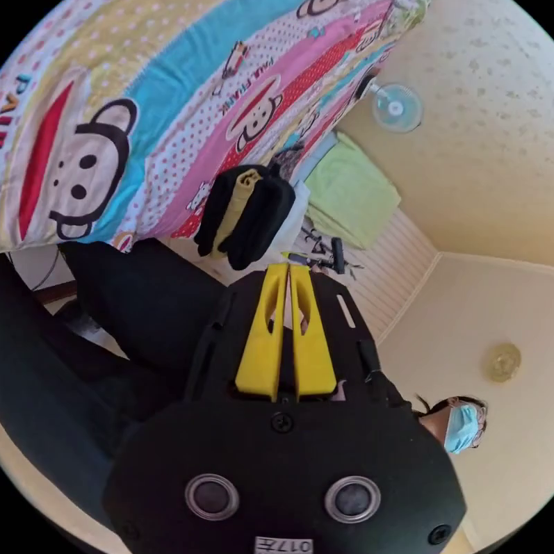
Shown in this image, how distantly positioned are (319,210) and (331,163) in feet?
1.93

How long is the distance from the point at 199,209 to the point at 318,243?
2197 millimetres

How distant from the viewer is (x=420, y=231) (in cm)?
258.2

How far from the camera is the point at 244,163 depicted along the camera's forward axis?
25.69 inches

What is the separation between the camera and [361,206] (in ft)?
7.32

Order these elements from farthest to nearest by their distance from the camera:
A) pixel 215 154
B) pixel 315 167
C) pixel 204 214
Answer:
pixel 315 167 → pixel 204 214 → pixel 215 154

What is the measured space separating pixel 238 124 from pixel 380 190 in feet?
7.75

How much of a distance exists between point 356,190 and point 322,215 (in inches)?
21.34

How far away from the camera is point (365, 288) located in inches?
111.64

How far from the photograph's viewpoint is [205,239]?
0.70m

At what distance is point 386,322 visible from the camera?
2.97m

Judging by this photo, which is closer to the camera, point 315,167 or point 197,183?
point 197,183

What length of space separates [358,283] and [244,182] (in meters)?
2.65

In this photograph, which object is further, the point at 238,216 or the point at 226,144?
the point at 238,216

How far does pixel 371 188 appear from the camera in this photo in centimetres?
214.7

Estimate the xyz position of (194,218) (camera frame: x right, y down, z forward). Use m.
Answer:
(-0.285, -0.197, 0.626)

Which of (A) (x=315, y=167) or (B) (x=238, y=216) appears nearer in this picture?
(B) (x=238, y=216)

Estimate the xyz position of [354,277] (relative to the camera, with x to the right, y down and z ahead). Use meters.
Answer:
(1.149, 0.002, 2.794)

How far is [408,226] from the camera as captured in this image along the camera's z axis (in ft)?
8.45

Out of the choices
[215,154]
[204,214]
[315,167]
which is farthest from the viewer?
[315,167]

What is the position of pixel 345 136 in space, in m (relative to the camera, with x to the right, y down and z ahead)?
(0.800, -1.688, 1.907)

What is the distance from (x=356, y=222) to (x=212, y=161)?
2.23 m

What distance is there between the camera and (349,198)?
7.174 ft
